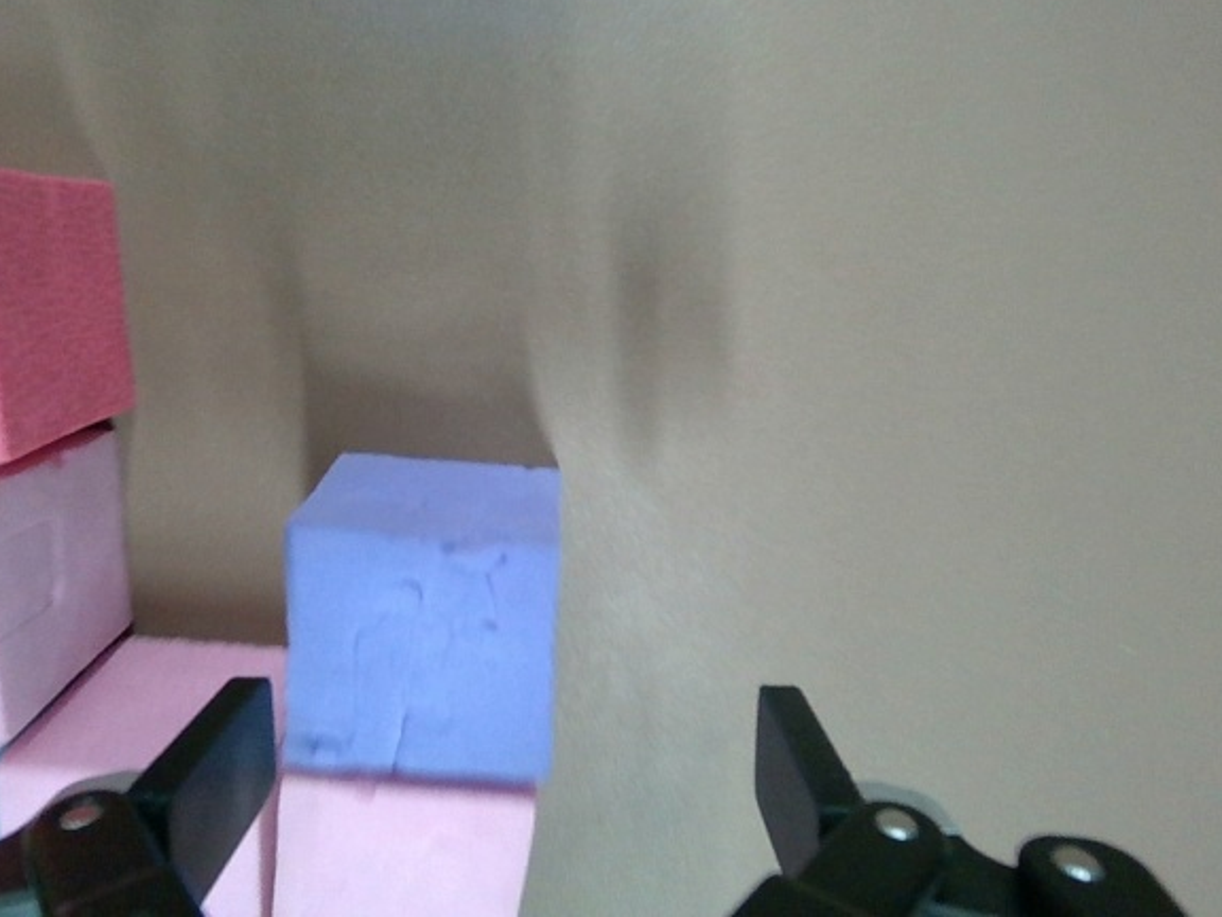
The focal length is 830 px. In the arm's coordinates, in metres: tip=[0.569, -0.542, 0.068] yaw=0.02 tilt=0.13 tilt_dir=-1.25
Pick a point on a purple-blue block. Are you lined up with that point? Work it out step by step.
Purple-blue block: at (425, 616)
Where the gripper would land: (518, 687)
Offset right in the picture ≈ -0.019 m
Offset up in the picture ≈ 0.017 m
Picture right, in the arm's axes = (cos(yaw), sin(yaw)) = (cos(0.02), sin(0.02)) = (1.000, 0.020)
Picture up, in the arm's axes = (-sin(yaw), cos(yaw)) = (-0.020, 1.000)
Move = offset right × picture right + offset up × picture up = -0.019 × (1.000, 0.020) + 0.017 × (-0.020, 1.000) = (-0.019, 0.017) m
Target = tip + move = (0.569, -0.542) + (-0.019, 0.017) = (0.550, -0.525) m
Length of the move = √((-0.019)² + 0.017²) = 0.025 m
Lined up (within 0.02 m)? 0.025 ≥ 0.02, so no
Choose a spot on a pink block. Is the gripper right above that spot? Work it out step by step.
Pink block: at (404, 848)
Where the gripper would land: (518, 687)
Offset right in the picture ≈ -0.027 m
Offset up in the picture ≈ -0.039 m
Picture right, in the arm's axes = (cos(yaw), sin(yaw)) = (cos(0.02), sin(0.02)) = (1.000, 0.020)
Picture up, in the arm's axes = (-sin(yaw), cos(yaw)) = (-0.020, 1.000)
Move = offset right × picture right + offset up × picture up = -0.027 × (1.000, 0.020) + (-0.039) × (-0.020, 1.000) = (-0.026, -0.040) m
Target = tip + move = (0.569, -0.542) + (-0.026, -0.040) = (0.543, -0.582) m
Length of the move = √((-0.026)² + (-0.040)²) = 0.048 m
Lined up (within 0.02 m)? 0.048 ≥ 0.02, so no
